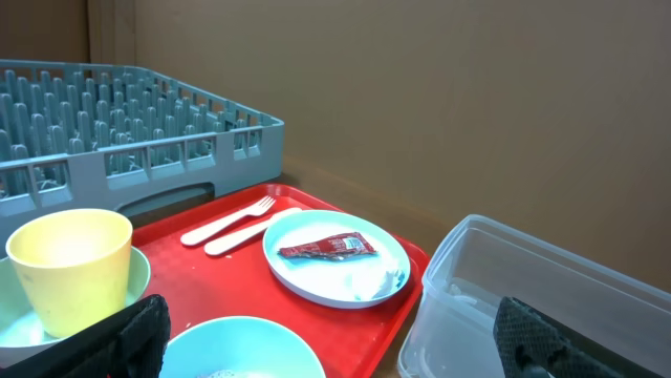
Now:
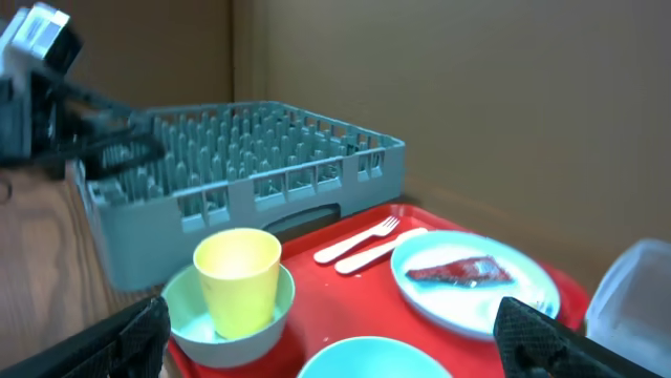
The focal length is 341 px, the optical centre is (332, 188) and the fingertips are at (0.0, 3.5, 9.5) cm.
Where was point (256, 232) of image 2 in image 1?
[101, 213]
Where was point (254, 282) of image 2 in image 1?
[95, 270]
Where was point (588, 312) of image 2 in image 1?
[424, 275]
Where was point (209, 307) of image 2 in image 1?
[33, 302]
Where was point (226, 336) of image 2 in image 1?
[59, 335]
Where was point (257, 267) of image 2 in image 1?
[99, 252]
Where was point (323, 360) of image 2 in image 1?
[179, 346]
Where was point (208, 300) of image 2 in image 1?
[30, 295]
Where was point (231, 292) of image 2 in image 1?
[62, 283]
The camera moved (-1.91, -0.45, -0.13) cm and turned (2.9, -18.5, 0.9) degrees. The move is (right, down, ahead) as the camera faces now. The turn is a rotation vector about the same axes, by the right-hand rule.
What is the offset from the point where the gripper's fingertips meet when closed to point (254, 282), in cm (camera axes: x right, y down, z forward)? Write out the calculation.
Same point in image 1: (95, 270)
Lens distortion: small, but there's too little parallax to triangulate reliably
Depth by eye: about 27.3 cm
Right of the camera = (x - centre x) * depth / focal length = (254 - 332) * 27.3 / 341 = -6.2 cm
Down from the camera = (y - centre y) * depth / focal length = (282 - 188) * 27.3 / 341 = 7.5 cm
Offset = (right, down, depth) - fingertips = (-6.2, 7.5, 27.3) - (0.0, 3.5, 9.5) = (-6.2, 4.0, 17.8) cm
Between the fingers? no
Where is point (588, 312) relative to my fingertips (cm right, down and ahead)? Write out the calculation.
Same point in image 1: (424, 275)
Lens distortion: small, but there's too little parallax to triangulate reliably
Depth by eye: about 23.2 cm
Right of the camera: about 17.7 cm
Down from the camera: about 8.6 cm
Offset = (right, down, depth) - fingertips = (17.7, 8.6, 23.2) - (0.0, 3.5, 9.5) = (17.7, 5.1, 13.7) cm
Between the fingers? no
